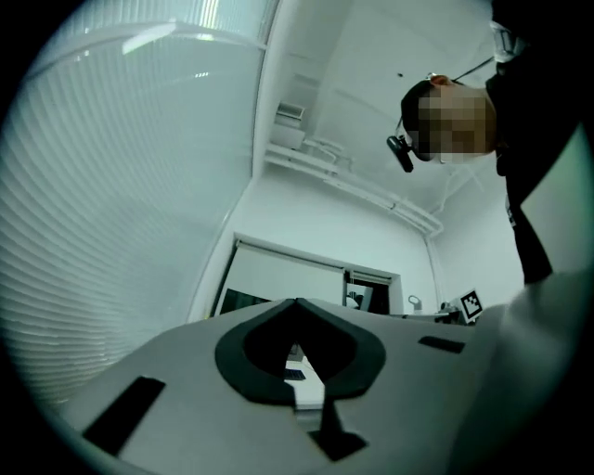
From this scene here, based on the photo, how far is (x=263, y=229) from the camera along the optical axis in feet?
4.72

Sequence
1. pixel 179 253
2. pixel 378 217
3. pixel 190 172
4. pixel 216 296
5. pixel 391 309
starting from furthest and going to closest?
pixel 378 217, pixel 391 309, pixel 216 296, pixel 179 253, pixel 190 172

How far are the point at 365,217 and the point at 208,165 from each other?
2010 mm

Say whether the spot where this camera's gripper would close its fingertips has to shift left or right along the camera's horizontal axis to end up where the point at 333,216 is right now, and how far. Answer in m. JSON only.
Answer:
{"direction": "right", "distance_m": 0.500}

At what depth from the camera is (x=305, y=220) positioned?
1.64m

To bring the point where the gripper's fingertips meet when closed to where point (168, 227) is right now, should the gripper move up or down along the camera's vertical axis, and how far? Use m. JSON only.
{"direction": "up", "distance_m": 0.084}

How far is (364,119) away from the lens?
161.7cm

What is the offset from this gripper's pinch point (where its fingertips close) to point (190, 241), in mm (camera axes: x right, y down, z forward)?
(-583, -16, 560)

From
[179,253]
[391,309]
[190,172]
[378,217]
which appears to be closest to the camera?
[190,172]

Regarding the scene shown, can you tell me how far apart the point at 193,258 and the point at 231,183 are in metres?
0.61

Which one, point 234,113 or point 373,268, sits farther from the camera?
point 373,268

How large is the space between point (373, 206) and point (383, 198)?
31.5 cm

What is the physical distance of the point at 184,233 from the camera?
0.59 m

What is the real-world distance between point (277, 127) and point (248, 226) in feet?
4.14

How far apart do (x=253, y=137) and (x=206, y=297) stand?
4.587ft

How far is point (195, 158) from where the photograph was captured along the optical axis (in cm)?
50.1

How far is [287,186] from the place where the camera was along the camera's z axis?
1.85 m

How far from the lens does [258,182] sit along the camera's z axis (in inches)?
67.62

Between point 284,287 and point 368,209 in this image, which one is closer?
point 284,287

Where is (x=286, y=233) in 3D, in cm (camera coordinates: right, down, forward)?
(-9.1, -1.8, 148.6)

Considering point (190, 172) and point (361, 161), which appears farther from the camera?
point (361, 161)

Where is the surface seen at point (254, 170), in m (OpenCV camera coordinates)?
(-0.429, -0.698, 1.395)

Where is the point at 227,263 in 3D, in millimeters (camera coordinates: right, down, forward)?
(-703, 305, 1373)

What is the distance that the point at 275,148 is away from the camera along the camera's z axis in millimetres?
1504

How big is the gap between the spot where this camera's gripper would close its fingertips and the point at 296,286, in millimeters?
1354

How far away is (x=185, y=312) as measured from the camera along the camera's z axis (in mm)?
696

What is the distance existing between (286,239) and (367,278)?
1170 millimetres
